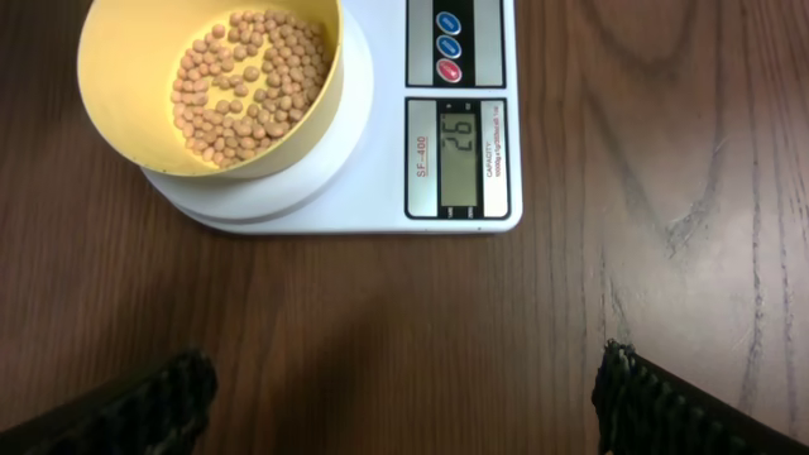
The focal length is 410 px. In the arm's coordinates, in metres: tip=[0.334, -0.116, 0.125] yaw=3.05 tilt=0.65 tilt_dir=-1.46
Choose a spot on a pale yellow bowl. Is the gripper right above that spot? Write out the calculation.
Pale yellow bowl: pixel (139, 33)
Where the gripper would land: (441, 332)
Gap right in the image ≈ -0.142 m
Gap up in the image ≈ 0.145 m
Image right, in the arm's axes = (cos(yaw), sin(yaw)) = (cos(3.05), sin(3.05)) = (-0.996, 0.091)
Image up, in the arm's axes = (-sin(yaw), cos(yaw)) = (-0.091, -0.996)
Move = gap right × image right + gap up × image up = -0.142 × (-0.996, 0.091) + 0.145 × (-0.091, -0.996) = (0.128, -0.157) m
Target = tip + move = (0.334, -0.116) + (0.128, -0.157) = (0.462, -0.273) m
Length of the move = √(0.128² + (-0.157)²) = 0.203 m
Lined up (within 0.02 m)? 0.203 ≥ 0.02, so no
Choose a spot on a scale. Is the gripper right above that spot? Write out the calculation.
Scale: pixel (408, 171)
Where the gripper would land: (441, 332)
Gap right in the image ≈ -0.016 m
Gap up in the image ≈ 0.085 m
Image right, in the arm's axes = (cos(yaw), sin(yaw)) = (cos(3.05), sin(3.05)) = (-0.996, 0.091)
Image up, in the arm's axes = (-sin(yaw), cos(yaw)) = (-0.091, -0.996)
Move = gap right × image right + gap up × image up = -0.016 × (-0.996, 0.091) + 0.085 × (-0.091, -0.996) = (0.008, -0.086) m
Target = tip + move = (0.334, -0.116) + (0.008, -0.086) = (0.342, -0.202) m
Length of the move = √(0.008² + (-0.086)²) = 0.086 m
Lined up (within 0.02 m)? 0.086 ≥ 0.02, so no
